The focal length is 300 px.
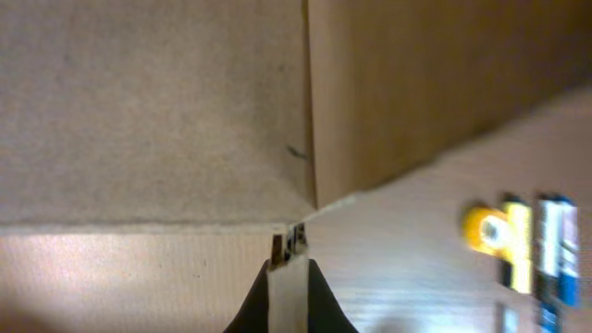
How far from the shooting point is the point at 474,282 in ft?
1.252

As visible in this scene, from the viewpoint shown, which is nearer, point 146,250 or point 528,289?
point 146,250

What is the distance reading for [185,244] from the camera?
316mm

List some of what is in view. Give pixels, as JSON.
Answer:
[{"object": "container", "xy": [158, 110]}]

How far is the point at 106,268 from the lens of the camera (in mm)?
307

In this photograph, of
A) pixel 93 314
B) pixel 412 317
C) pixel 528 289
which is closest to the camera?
pixel 93 314

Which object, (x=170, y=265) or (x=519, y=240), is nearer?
(x=170, y=265)

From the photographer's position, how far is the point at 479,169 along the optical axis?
15.56 inches

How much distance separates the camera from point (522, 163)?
40.8 cm

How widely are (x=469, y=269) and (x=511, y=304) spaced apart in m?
0.077

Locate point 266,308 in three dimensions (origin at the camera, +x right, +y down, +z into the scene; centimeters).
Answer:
(-0.6, 3.0, 6.3)

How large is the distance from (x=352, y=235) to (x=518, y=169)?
0.831 feet

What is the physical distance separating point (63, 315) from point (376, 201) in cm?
35.5

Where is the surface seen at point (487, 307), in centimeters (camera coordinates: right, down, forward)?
(24.4, 18.1, 38.2)

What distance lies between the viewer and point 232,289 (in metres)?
0.324

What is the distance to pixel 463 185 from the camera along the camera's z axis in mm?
389

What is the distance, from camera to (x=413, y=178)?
37.7cm

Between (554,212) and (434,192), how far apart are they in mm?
172
